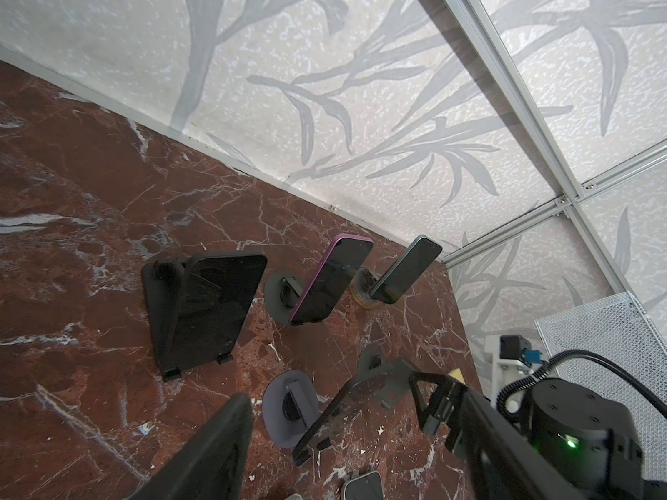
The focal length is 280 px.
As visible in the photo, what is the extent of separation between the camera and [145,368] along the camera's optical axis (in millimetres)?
310

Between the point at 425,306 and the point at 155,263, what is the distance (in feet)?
1.913

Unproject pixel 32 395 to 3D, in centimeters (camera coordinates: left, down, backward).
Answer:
(25.0, 11.4, -25.8)

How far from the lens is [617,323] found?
1.713 feet

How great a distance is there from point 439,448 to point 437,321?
27.0cm

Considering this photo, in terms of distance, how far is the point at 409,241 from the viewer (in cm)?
82.0

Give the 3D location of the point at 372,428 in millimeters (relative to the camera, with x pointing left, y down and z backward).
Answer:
(-64, 268, -448)

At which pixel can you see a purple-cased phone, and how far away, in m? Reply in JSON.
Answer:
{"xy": [330, 281], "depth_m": 0.381}

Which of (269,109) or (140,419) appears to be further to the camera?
(269,109)

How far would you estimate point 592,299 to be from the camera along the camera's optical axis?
61.9 cm

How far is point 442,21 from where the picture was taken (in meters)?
0.373

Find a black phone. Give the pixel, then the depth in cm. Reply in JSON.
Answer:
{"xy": [214, 311], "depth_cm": 28.4}

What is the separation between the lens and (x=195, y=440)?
75 mm

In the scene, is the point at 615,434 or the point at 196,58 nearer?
the point at 615,434

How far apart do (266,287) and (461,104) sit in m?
0.441

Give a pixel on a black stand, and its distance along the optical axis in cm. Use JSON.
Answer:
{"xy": [159, 303], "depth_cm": 33.8}

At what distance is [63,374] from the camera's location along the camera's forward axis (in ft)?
0.897

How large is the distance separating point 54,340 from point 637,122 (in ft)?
3.159

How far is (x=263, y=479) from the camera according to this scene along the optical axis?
0.331 m

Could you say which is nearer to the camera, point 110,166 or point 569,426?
point 569,426
